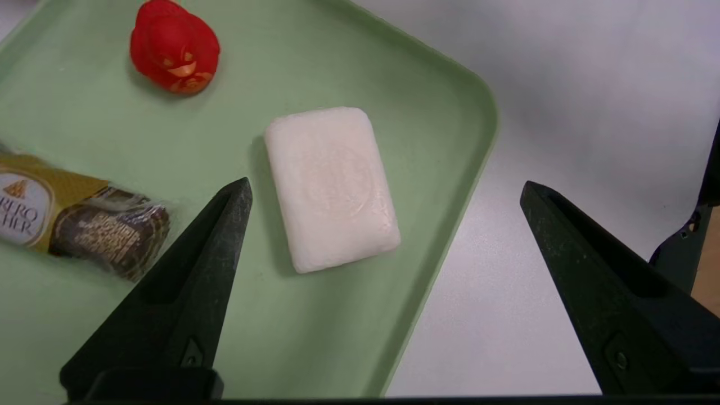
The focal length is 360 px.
Query: After a quarter turn clockwise of the image, which of the white soap block located at (332, 189) or the red duck lies closer to the right edge?
Result: The red duck
Query: If the image were mistakenly rotated a full 360 degrees, which side of centre would the red duck land on, left or right?
Result: Left
Query: Laying a cloth over one half of the frame, left or right, which half leaves the red duck uncovered?
Result: Right
Query: If this image were a map with north pointing down, which of the white soap block located at (332, 189) or the red duck would lie further north?
Result: The white soap block
